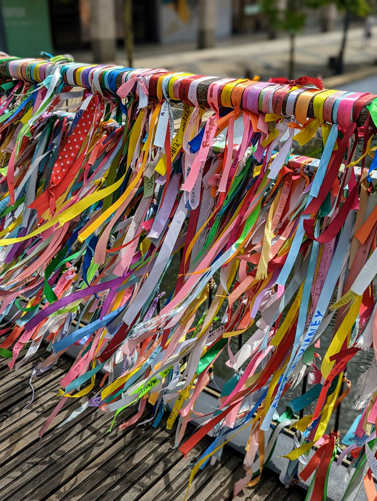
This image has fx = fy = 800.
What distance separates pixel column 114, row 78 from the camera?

about 243cm

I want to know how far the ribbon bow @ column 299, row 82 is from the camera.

about 214cm

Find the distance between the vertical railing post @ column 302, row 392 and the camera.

about 253cm

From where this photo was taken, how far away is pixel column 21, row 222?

about 285cm

